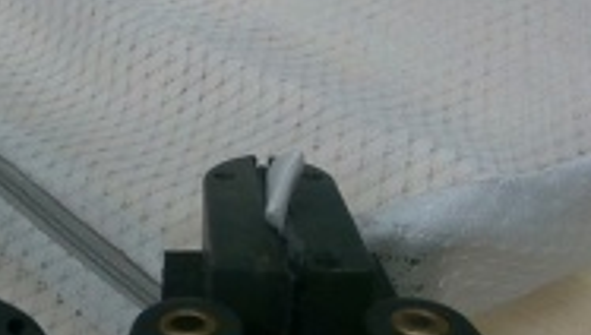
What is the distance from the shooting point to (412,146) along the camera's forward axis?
0.204 metres

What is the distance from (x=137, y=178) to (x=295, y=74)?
2.40 inches

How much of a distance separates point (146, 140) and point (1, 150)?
0.046m

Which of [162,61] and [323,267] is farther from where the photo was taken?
[162,61]

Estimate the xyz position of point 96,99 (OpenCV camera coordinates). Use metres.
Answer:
(-0.065, -0.022, 0.218)

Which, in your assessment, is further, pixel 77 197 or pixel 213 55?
pixel 213 55

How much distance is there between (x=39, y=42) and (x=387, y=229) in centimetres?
15.7

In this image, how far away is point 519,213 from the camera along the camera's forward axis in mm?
144

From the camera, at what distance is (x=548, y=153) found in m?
0.207

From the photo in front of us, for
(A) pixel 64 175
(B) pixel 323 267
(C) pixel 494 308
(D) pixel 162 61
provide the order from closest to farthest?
(B) pixel 323 267, (C) pixel 494 308, (A) pixel 64 175, (D) pixel 162 61

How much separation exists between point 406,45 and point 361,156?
4.9 centimetres

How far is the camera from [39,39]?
0.754 feet

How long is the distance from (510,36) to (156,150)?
0.393 feet

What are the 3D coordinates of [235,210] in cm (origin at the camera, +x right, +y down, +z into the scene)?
(-0.8, 0.6, 9.3)

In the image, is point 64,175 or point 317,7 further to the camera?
point 317,7

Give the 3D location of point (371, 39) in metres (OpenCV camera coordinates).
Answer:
(0.024, -0.042, 0.233)

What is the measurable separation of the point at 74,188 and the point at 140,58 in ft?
0.175

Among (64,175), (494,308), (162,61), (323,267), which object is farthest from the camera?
(162,61)

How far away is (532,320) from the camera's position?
18.3cm

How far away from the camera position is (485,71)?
0.225m

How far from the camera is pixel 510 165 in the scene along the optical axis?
0.667ft

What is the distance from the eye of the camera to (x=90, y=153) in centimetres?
20.4

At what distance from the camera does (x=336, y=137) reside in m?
0.206
